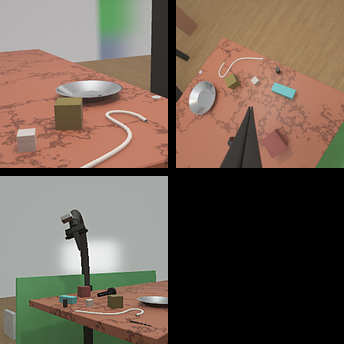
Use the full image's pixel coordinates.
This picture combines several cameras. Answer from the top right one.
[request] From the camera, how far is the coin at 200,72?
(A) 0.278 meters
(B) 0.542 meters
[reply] B
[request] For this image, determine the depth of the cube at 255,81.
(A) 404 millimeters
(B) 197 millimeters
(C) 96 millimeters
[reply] A
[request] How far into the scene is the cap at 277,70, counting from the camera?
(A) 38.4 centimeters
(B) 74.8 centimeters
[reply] A
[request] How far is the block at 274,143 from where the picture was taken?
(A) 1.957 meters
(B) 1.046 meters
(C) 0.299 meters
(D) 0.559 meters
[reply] C
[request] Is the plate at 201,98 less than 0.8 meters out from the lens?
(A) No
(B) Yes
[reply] B
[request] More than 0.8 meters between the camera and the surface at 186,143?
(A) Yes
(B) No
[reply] B
